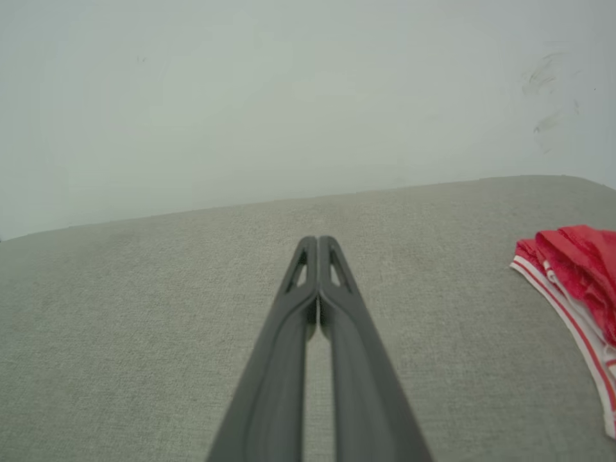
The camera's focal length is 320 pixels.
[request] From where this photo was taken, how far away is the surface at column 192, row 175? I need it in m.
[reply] 0.709 metres
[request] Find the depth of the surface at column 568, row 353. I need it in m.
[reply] 0.205 metres
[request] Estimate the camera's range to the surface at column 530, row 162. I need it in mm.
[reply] 610 millimetres
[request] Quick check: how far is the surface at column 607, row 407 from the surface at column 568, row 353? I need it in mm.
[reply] 38 millimetres
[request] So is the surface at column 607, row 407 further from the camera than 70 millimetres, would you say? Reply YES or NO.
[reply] YES
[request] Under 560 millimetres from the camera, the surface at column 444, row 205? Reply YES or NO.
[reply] YES
